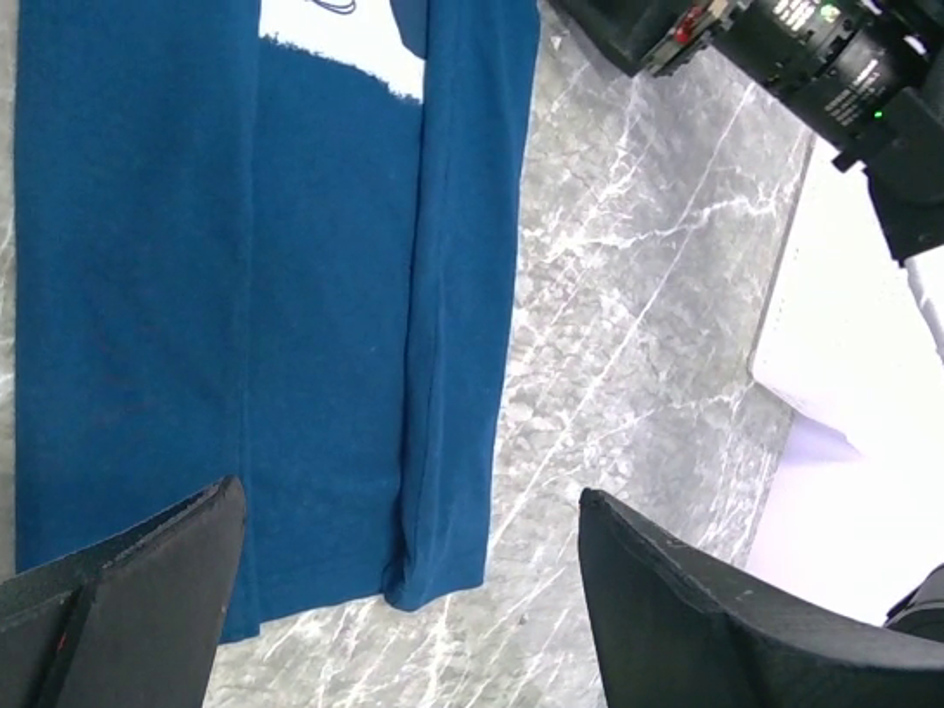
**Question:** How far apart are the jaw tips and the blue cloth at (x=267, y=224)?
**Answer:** 190 millimeters

